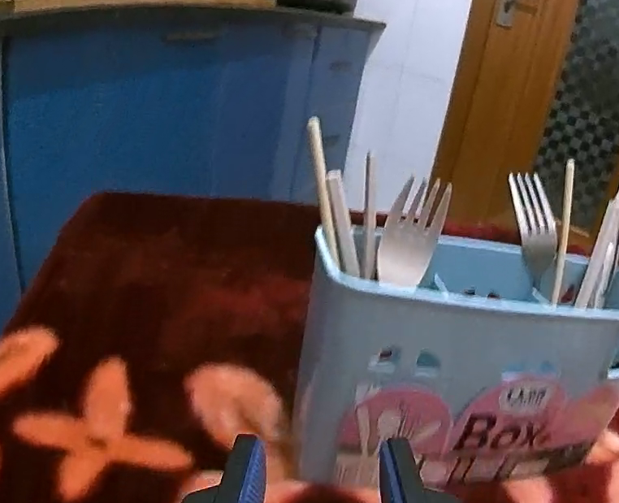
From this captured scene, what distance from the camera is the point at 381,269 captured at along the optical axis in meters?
0.23

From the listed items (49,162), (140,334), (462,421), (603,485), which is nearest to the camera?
(462,421)

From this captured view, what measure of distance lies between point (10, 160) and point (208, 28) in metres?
0.43

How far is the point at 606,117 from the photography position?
129.1 centimetres

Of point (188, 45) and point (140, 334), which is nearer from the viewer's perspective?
point (140, 334)

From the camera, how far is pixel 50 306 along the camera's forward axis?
12.52 inches

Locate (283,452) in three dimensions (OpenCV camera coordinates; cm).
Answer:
(-1.5, 11.0, 26.0)

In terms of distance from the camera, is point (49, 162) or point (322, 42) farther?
point (322, 42)

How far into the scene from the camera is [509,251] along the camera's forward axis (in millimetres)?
256

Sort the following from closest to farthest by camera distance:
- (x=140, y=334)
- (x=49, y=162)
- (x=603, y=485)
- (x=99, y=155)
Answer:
(x=603, y=485) < (x=140, y=334) < (x=49, y=162) < (x=99, y=155)

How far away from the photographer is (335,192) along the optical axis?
0.23 m

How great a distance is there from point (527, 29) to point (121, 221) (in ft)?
4.43

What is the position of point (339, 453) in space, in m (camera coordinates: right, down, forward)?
(0.014, 0.095, 0.223)

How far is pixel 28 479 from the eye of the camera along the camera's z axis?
0.646ft

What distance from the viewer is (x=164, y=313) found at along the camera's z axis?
331 mm

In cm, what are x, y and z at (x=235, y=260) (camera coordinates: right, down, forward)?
(-6.0, 0.7, 40.5)

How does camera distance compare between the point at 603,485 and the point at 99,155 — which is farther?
the point at 99,155

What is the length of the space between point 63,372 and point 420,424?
0.20 m

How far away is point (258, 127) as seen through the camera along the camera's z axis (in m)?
1.12

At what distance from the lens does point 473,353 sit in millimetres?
201

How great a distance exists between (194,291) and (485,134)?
135.0 centimetres

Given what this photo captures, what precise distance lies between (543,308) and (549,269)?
0.248 feet

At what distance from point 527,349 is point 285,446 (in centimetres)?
14.2
